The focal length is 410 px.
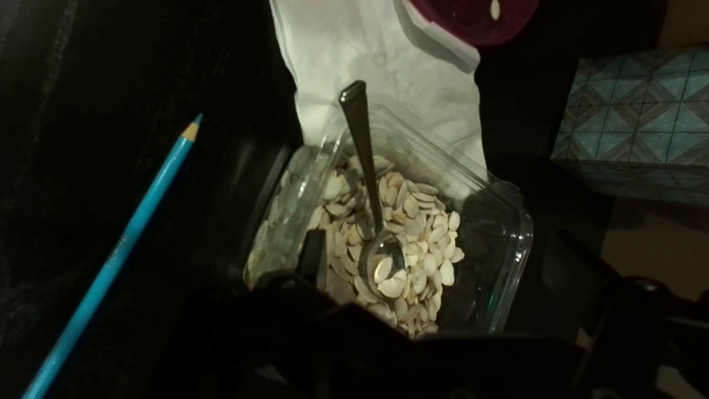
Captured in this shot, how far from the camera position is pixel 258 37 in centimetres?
22.1

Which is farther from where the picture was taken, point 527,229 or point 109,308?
point 527,229

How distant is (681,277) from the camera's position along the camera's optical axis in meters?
0.460

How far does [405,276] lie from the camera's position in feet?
0.898

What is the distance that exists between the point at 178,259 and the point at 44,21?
4.67 inches

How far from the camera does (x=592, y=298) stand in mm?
129

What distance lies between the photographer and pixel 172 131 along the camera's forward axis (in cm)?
20.1

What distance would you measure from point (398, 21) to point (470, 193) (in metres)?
0.126

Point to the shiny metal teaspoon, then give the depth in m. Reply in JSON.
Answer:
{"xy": [372, 188], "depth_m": 0.207}

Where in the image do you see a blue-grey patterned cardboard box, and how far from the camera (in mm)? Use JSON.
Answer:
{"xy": [637, 110], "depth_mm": 368}

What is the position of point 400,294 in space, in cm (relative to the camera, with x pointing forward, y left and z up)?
(26.9, -2.8, -6.2)

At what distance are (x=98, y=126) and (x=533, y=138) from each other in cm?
36.1

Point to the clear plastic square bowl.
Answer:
[485, 249]

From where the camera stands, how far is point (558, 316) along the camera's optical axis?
486 mm

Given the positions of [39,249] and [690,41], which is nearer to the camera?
[39,249]

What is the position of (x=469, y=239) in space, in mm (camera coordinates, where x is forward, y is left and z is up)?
(302, -84, -29)

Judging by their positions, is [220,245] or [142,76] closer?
[142,76]

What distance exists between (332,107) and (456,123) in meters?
0.115

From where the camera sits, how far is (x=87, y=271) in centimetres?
18.8

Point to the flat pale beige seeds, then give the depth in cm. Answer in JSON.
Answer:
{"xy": [423, 249], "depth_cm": 28.2}

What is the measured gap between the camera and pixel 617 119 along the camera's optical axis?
37.9cm

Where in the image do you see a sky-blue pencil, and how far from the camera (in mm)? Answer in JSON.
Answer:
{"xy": [115, 256], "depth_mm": 187}
